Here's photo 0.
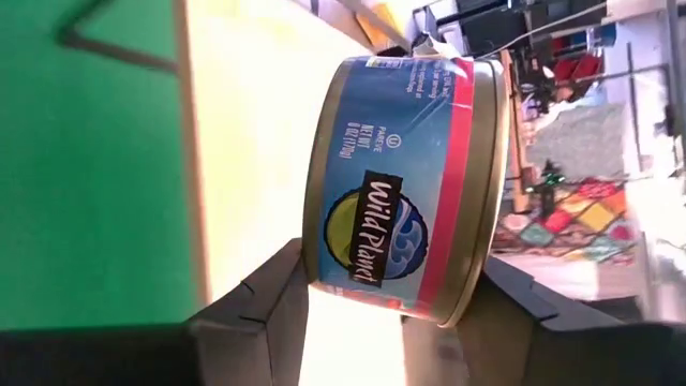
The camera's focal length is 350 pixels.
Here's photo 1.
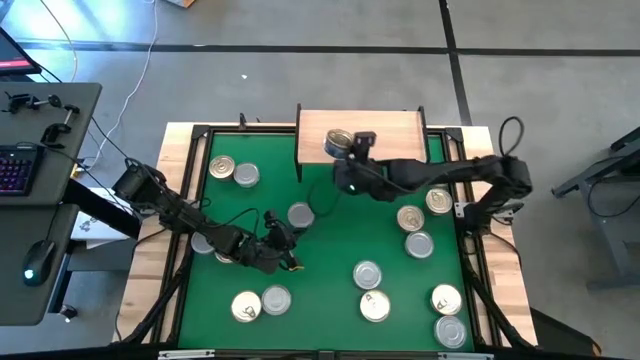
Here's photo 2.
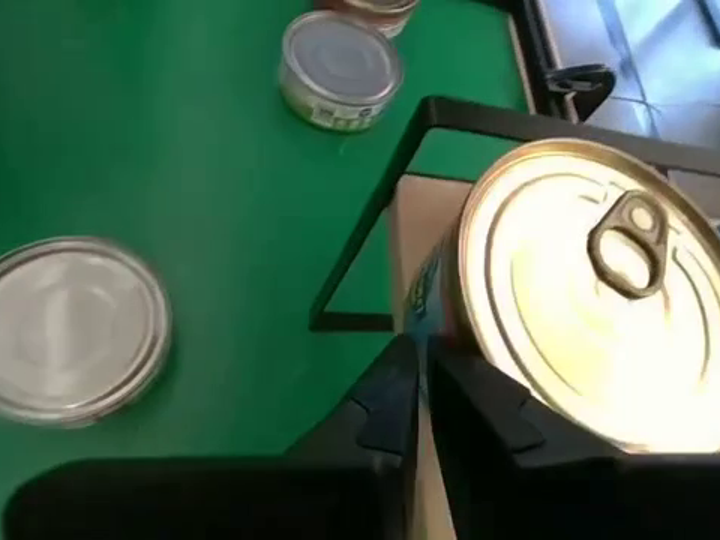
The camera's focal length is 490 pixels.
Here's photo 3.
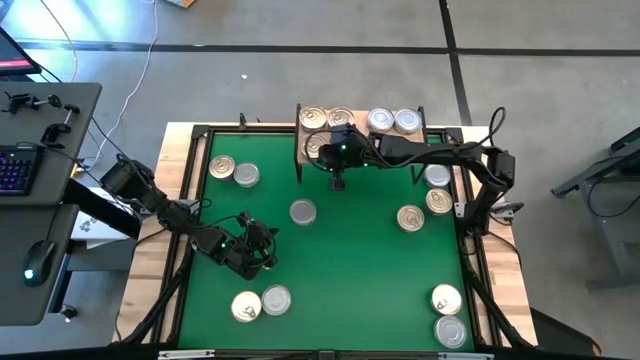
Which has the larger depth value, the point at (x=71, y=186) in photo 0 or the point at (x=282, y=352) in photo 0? The point at (x=71, y=186) in photo 0.
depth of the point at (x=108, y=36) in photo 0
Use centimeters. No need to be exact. 27 cm.
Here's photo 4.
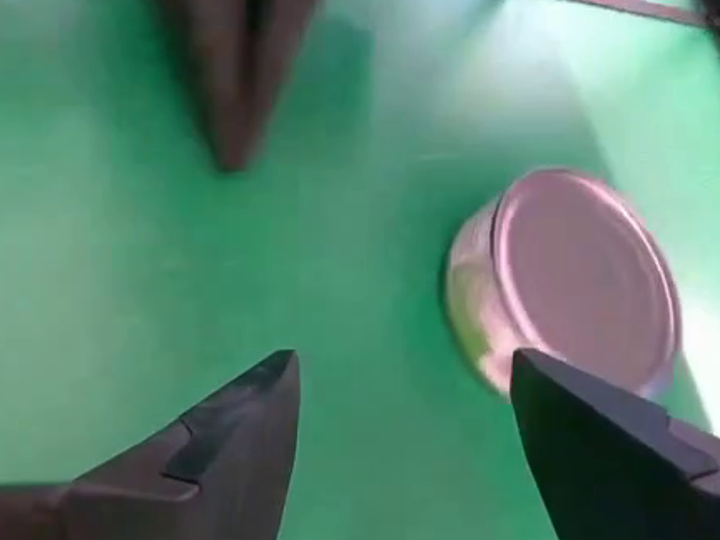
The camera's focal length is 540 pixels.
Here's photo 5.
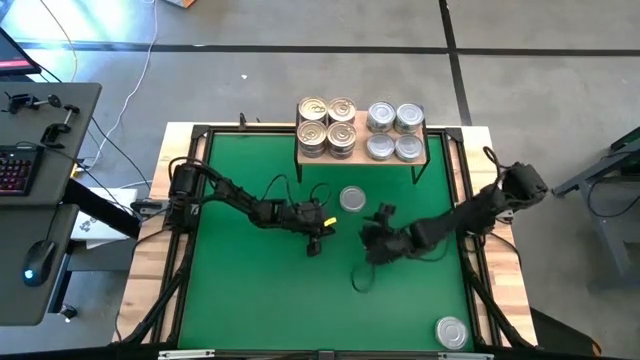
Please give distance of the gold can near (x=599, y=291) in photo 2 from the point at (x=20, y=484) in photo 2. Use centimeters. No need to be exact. 25 cm.
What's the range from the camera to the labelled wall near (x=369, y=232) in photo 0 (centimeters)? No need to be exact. 8 cm.
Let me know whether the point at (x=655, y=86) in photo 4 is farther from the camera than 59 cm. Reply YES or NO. NO.
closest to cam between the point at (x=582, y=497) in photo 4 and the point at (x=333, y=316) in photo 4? The point at (x=582, y=497) in photo 4.
